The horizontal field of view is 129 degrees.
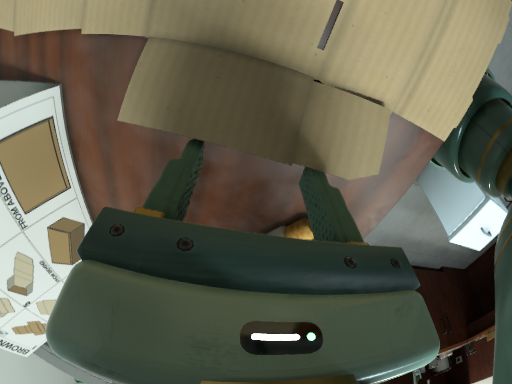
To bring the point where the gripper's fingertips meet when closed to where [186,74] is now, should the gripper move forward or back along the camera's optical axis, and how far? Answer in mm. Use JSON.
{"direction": "back", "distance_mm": 26}

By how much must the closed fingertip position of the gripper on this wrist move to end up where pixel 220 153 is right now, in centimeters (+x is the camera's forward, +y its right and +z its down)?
(3.4, -2.8, -1.2)

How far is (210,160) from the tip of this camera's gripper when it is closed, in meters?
0.055

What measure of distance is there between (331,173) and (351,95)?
0.056 metres

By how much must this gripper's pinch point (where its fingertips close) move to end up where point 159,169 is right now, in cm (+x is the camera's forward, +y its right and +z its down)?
(4.9, -9.0, -0.2)

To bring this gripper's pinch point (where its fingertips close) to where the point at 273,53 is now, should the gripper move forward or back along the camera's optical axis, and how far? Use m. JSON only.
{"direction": "back", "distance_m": 0.025}

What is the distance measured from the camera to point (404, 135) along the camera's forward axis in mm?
157

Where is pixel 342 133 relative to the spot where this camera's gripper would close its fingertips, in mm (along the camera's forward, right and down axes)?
(-15, 57, -18)

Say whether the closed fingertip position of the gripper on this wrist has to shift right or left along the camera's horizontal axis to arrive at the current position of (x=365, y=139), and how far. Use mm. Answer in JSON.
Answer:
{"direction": "right", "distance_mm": 74}

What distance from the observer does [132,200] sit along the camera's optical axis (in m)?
0.233

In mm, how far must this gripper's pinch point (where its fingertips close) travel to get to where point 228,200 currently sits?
79

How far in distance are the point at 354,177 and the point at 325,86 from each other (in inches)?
2.50

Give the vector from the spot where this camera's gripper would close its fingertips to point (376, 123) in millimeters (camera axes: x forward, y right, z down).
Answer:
(-17, 83, -27)

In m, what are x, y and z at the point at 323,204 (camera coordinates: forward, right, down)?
(0.115, 0.035, 0.007)

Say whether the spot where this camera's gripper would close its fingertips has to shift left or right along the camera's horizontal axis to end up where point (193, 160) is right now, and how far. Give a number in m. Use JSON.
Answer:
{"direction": "left", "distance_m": 0.033}

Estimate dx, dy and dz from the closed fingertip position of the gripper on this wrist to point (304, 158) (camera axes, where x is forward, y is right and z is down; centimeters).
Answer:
(-1.2, 3.2, -0.1)

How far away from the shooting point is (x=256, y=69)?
13.0 cm

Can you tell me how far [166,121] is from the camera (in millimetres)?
127

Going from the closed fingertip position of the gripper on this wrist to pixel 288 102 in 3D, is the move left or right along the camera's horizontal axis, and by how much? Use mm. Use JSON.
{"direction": "right", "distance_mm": 22}

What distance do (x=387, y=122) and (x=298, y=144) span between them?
0.220 ft
